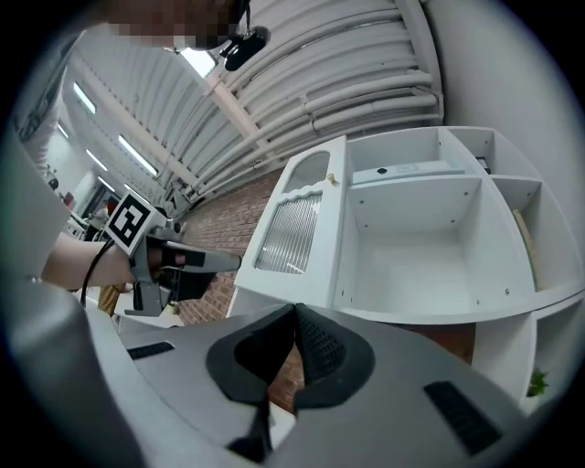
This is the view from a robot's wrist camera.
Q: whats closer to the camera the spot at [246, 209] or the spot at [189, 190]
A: the spot at [246, 209]
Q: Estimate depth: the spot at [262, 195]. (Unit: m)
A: about 1.43 m
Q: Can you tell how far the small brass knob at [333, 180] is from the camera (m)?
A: about 0.38 m
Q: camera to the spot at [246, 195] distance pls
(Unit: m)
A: about 1.68 m
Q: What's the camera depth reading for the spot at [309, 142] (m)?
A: about 1.21 m
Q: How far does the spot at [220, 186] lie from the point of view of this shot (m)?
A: about 2.10 m
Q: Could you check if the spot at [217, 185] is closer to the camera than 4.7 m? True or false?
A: true
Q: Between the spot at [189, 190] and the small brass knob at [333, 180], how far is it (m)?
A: about 3.22 m
